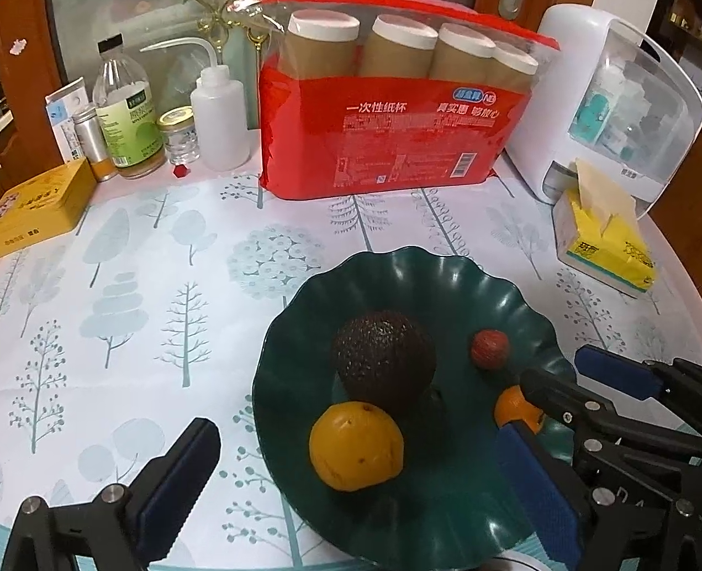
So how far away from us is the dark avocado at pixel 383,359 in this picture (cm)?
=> 18.7 cm.
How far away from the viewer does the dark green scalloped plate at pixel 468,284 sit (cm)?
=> 27.9 cm.
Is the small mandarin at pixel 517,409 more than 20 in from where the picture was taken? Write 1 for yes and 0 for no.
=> 0
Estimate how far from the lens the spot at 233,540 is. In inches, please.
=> 6.3 in.
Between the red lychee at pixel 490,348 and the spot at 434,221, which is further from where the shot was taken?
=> The spot at 434,221.
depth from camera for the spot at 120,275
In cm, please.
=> 27.6 cm.
